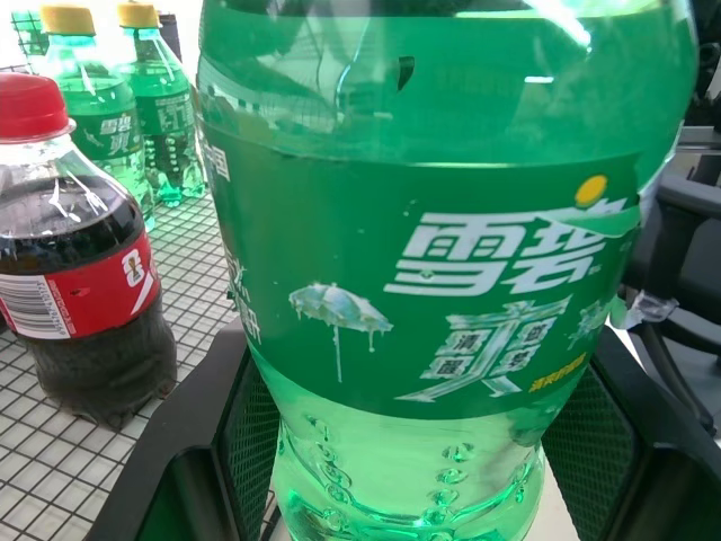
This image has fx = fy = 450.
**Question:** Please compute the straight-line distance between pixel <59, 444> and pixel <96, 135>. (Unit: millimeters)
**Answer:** around 194 mm

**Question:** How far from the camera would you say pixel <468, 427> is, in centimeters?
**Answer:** around 6.0 cm

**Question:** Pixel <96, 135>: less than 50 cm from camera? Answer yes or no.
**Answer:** yes

